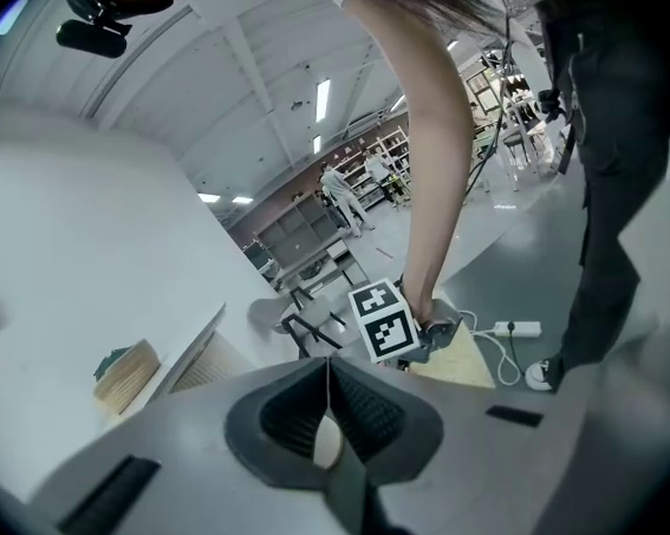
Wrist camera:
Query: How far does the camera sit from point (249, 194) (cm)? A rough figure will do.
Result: About 443 centimeters from the camera.
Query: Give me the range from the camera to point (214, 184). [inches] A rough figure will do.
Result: Depth: 124 inches.
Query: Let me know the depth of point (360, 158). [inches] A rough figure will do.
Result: The depth is 183 inches.
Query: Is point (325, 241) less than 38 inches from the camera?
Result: no
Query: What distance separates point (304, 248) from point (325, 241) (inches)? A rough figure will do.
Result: My estimate is 12 inches.
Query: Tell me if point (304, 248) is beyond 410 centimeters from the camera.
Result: no
